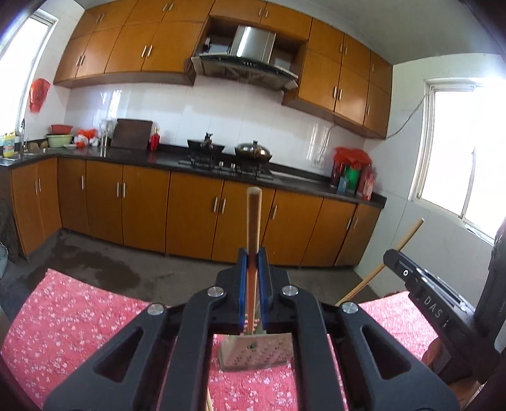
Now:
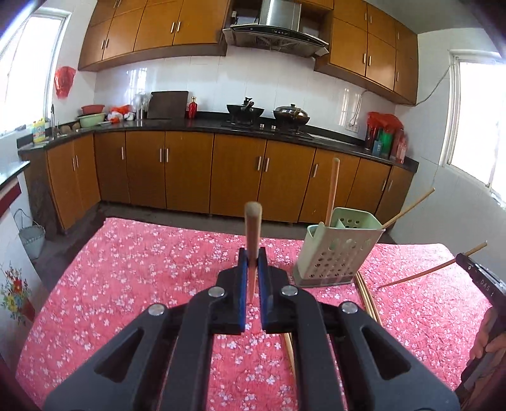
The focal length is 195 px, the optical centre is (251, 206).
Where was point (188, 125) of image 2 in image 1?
[149, 159]
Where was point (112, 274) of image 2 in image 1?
[51, 336]
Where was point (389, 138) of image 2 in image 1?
[356, 175]
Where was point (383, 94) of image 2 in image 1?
[352, 128]
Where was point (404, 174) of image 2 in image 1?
[371, 211]
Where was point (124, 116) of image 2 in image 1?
[89, 141]
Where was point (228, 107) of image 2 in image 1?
[189, 142]
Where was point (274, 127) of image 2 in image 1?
[233, 165]
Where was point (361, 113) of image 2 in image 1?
[328, 148]
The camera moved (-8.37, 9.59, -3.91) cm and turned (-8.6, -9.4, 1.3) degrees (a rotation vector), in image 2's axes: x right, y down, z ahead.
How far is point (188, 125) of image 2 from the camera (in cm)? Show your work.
Same point in image 1: (149, 159)
Lens distortion: too large to triangulate
Depth ≈ 127.4 cm
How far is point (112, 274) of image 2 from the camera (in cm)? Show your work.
Same point in image 1: (51, 336)
Lens distortion: too large to triangulate
Depth ≈ 26.3 cm
